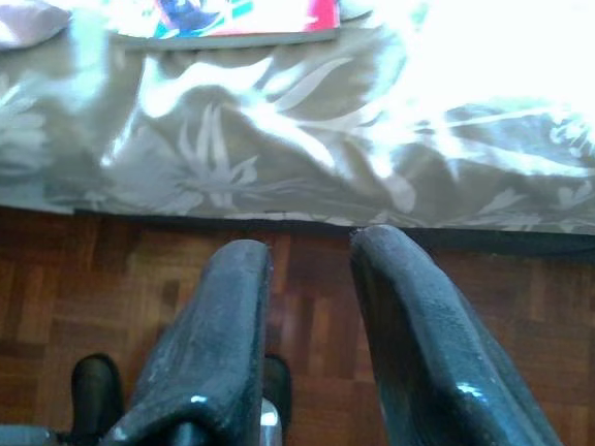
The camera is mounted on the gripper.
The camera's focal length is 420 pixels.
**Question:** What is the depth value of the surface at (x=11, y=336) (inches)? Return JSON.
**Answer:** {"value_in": 27.6}

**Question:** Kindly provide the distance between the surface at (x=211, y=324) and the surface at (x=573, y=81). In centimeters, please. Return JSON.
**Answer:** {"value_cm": 37.5}

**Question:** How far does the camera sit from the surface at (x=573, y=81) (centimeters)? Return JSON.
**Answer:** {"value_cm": 32.7}

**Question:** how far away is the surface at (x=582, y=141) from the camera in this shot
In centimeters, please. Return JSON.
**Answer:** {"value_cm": 33.8}

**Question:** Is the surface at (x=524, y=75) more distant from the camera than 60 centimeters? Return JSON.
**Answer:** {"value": false}

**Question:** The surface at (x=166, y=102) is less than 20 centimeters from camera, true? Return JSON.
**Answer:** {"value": false}

